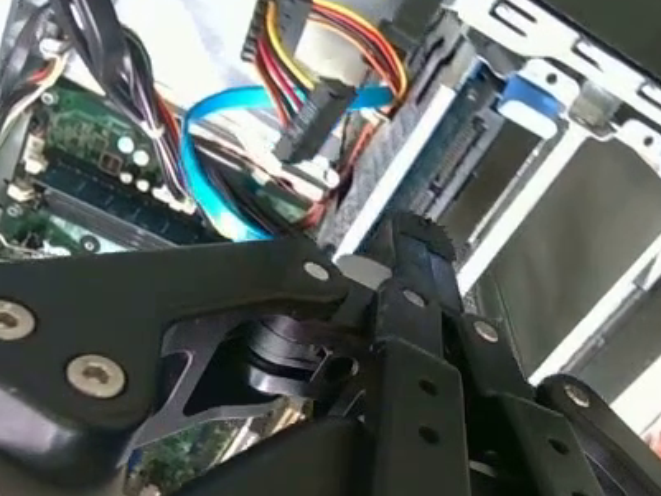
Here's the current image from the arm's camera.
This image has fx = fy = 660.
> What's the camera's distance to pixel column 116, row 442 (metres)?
0.068 m
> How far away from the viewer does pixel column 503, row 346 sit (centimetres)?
12.3 cm
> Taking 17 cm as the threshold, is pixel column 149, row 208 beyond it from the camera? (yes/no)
Yes
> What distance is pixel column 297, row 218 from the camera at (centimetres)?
31.5 cm
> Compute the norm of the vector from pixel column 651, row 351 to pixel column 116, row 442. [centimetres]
18.7 cm
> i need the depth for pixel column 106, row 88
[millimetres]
265 mm
